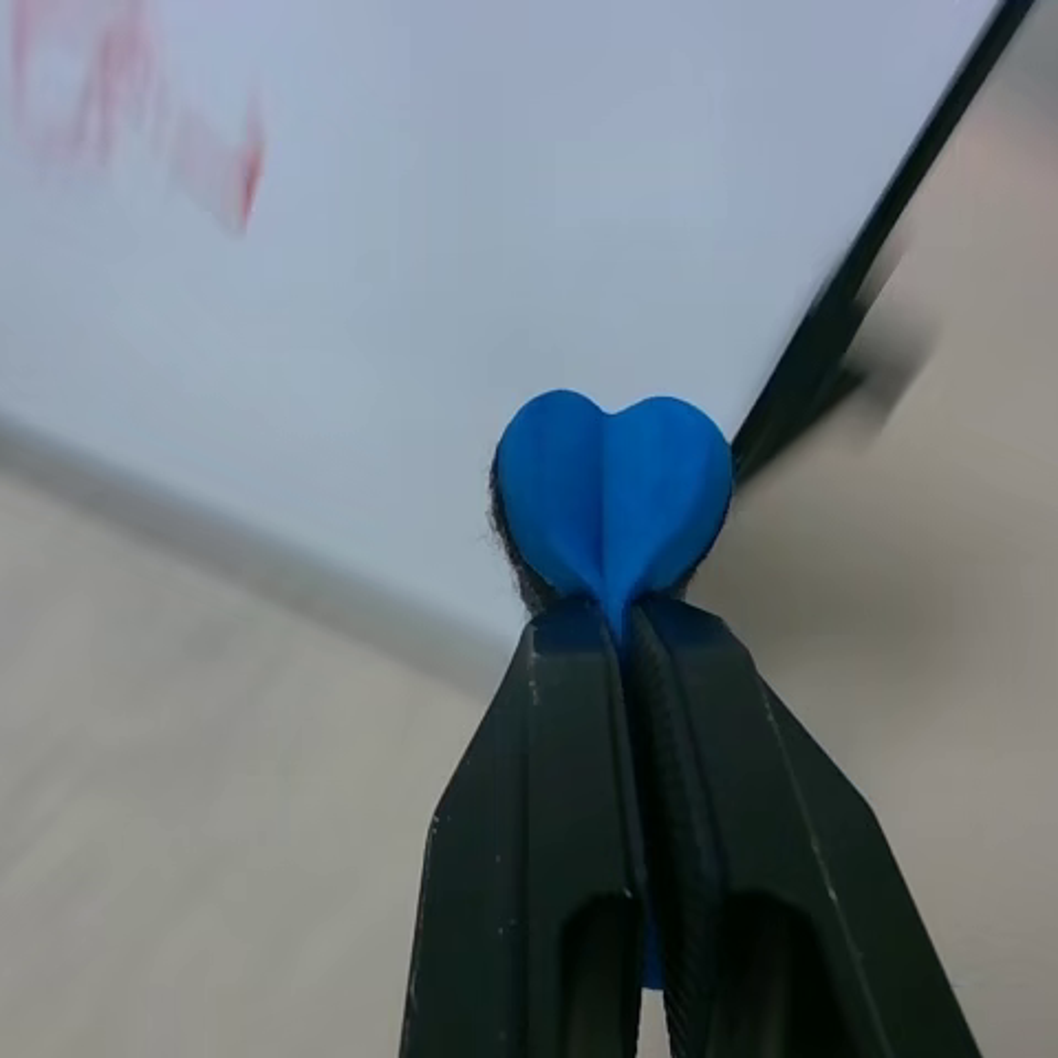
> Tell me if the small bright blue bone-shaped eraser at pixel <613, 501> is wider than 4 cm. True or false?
False
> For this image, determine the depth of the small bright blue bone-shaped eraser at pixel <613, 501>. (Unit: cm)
10.5 cm
